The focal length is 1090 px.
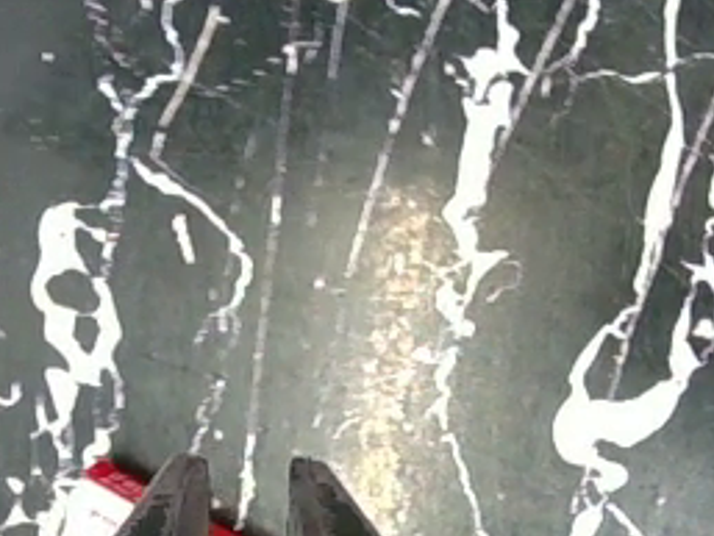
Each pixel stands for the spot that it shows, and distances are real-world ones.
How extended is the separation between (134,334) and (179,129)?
0.050 metres

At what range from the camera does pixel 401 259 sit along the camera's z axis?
225mm

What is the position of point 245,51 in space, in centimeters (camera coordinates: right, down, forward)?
(-2.4, -4.5, 23.3)

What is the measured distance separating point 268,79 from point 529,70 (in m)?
0.055

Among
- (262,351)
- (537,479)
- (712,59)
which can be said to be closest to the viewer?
(712,59)

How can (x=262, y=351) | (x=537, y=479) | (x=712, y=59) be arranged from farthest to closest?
1. (x=262, y=351)
2. (x=537, y=479)
3. (x=712, y=59)

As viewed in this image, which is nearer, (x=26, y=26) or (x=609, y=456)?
(x=609, y=456)

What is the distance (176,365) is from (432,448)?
0.064m

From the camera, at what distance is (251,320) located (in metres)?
0.242

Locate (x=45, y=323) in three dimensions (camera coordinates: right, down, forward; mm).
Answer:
(-77, 14, 265)

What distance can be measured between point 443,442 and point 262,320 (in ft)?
0.157

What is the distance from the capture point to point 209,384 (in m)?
0.248

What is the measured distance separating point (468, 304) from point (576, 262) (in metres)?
0.023

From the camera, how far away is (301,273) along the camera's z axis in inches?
9.25

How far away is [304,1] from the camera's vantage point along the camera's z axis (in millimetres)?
226

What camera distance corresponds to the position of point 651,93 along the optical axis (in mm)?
202

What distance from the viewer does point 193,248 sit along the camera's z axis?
245 millimetres

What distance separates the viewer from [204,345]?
24.8 centimetres

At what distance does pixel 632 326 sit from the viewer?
20.9 cm

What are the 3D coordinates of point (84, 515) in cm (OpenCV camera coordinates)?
(-6.5, 5.9, 25.4)

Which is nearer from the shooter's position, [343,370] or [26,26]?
[343,370]

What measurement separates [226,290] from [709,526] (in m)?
0.111
